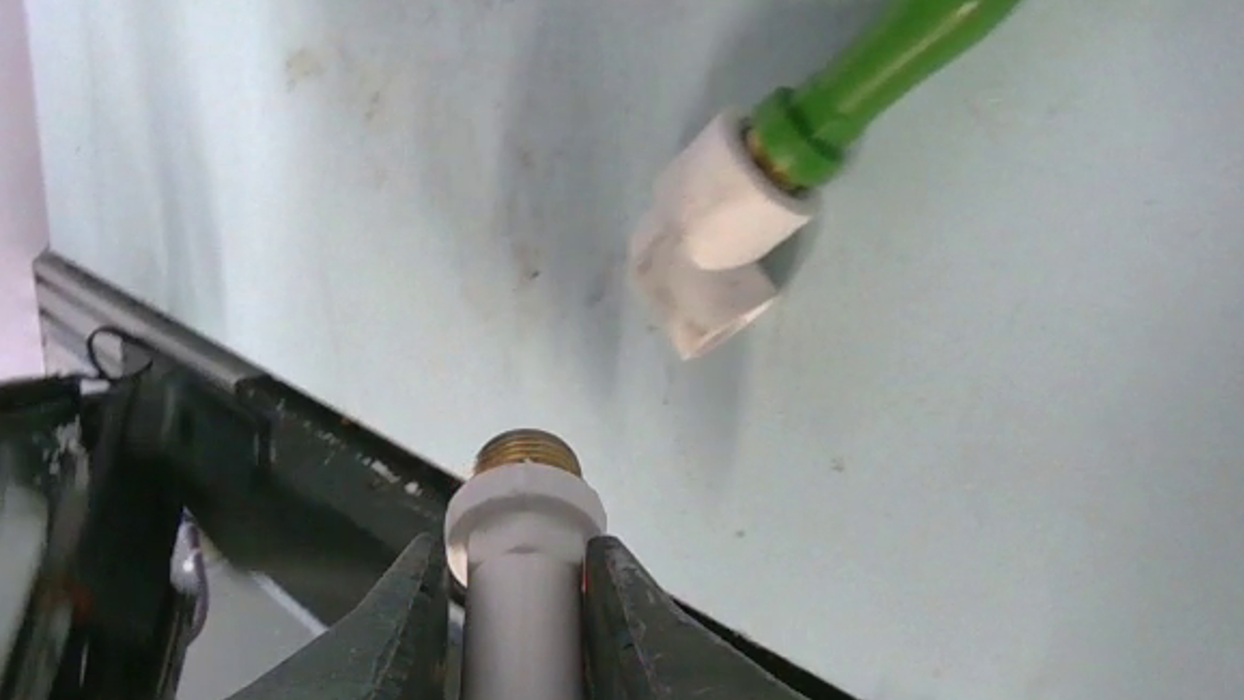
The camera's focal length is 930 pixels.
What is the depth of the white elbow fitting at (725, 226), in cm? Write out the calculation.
True size ≈ 4.8 cm
Endpoints: (648, 300), (771, 184)
Size in the image = √((771 − 648)² + (300 − 184)²) = 169 px
Depth = focal length × true size / size in the image = 930 × 4.8 / 169 = 26.4 cm
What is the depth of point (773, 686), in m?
0.086
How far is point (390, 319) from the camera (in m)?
0.429
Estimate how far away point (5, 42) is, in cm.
72.6
